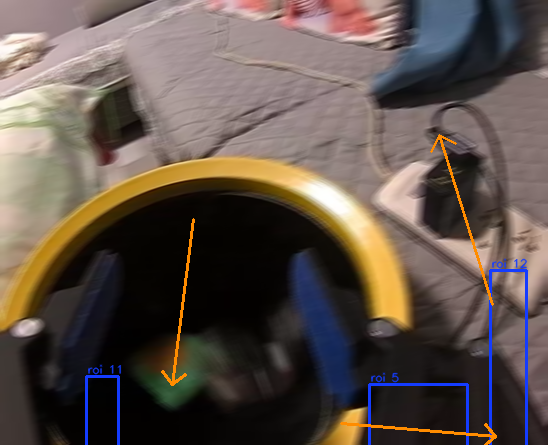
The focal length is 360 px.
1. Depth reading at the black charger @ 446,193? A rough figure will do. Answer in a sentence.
In this image, the depth of the black charger @ 446,193 is roughly 26 cm.
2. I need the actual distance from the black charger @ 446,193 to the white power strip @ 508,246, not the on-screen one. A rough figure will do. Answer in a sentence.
From the black charger @ 446,193 to the white power strip @ 508,246 it is 8 cm.
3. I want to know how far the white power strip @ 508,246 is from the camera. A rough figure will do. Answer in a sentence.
The estimated depth of the white power strip @ 508,246 from the camera is 27 cm.
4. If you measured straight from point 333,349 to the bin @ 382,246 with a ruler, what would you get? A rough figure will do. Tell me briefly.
Point 333,349 and the bin @ 382,246 are 14 cm apart.
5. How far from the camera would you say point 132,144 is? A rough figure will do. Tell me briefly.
The range from the camera to point 132,144 is 146 cm.
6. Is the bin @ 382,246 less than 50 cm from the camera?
Yes
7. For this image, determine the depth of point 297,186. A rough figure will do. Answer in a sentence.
Relative to the camera, point 297,186 sits at a depth of 27 cm.
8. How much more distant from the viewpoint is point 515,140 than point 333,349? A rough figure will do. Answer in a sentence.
Seen from the camera, point 515,140 lies further off than point 333,349 by about 32 cm.
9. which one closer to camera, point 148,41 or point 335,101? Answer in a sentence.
Of point 148,41 and point 335,101, nearest the camera position is point 335,101.
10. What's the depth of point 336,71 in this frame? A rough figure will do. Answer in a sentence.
From the look of it, point 336,71 is 62 cm from the camera.
